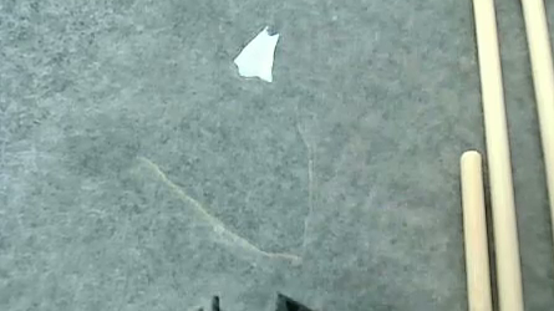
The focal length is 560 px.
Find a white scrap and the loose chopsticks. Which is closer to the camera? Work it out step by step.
White scrap: at (258, 56), depth ≈ 17.8 cm
Loose chopsticks: at (504, 234), depth ≈ 15.5 cm
Depths: 15.5 < 17.8
Answer: loose chopsticks
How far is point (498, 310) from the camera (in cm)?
15.2
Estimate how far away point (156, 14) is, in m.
0.184
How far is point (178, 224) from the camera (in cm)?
16.4
